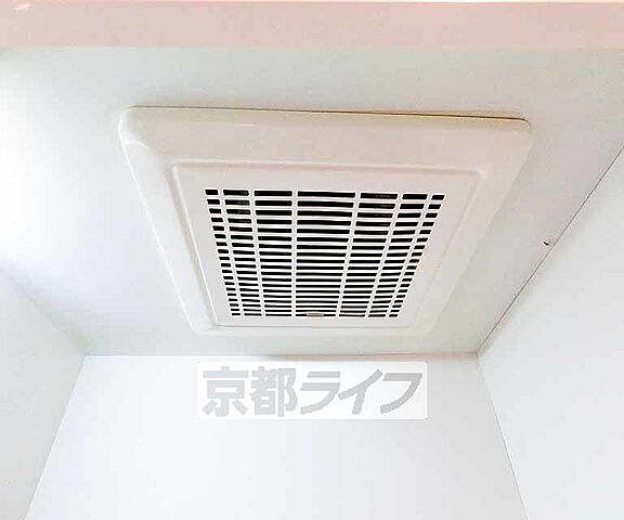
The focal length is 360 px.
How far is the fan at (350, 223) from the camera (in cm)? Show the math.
Opposite edges: (121, 142), (533, 142)
Actual size ≈ 50.6 cm
Size in pixels = 533 - 121 = 412 px
Distance = focal length · actual size / size in pixels = 360 · 50.6 / 412 = 44.2 cm
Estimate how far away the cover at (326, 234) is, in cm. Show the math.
Opposite edges: (120, 142), (530, 152)
Actual size ≈ 50.3 cm
Size in pixels = √((530 - 120)² + (152 - 142)²) = 410 px
Distance = focal length · actual size / size in pixels = 360 · 50.3 / 410 = 44.2 cm
